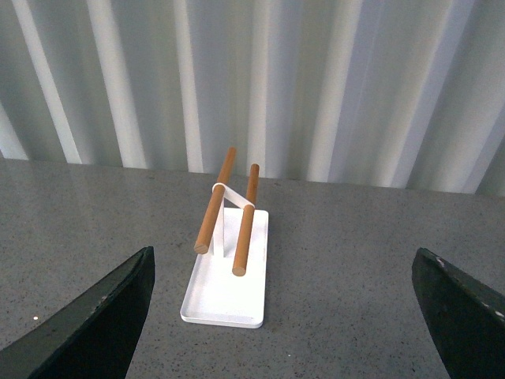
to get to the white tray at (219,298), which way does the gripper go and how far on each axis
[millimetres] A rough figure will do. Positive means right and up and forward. -52, -263, 220
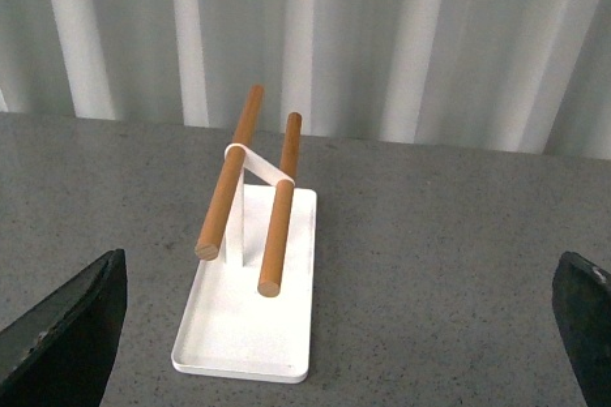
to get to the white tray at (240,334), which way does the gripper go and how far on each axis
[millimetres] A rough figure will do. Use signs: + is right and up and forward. -47, -264, 220
